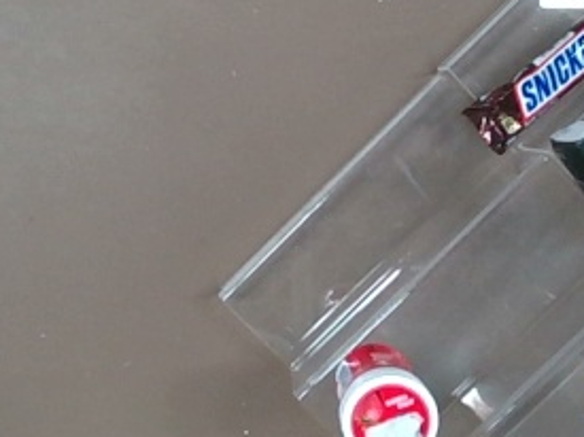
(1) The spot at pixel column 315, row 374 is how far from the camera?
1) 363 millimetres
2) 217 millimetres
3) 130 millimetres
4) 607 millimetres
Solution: 4) 607 millimetres
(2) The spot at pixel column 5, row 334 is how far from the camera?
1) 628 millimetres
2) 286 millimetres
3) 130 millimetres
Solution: 1) 628 millimetres
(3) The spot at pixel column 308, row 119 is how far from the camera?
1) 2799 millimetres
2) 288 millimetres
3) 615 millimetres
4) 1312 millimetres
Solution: 3) 615 millimetres
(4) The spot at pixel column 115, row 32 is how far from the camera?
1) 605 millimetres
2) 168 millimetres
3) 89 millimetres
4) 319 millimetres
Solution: 1) 605 millimetres
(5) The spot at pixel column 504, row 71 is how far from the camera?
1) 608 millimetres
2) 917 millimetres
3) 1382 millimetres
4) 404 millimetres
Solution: 1) 608 millimetres
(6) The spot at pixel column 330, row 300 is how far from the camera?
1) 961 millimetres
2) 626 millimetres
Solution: 2) 626 millimetres
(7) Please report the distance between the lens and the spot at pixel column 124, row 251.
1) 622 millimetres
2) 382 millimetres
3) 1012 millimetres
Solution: 1) 622 millimetres
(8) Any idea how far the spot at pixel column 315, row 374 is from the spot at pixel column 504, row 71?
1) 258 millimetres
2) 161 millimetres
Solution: 1) 258 millimetres
